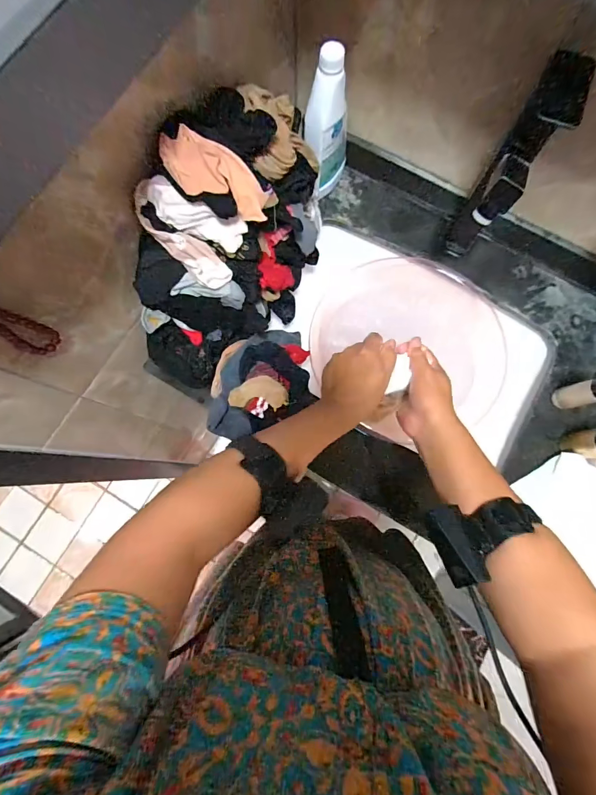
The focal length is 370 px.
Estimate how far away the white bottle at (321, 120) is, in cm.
55.4
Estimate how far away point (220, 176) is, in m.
0.382
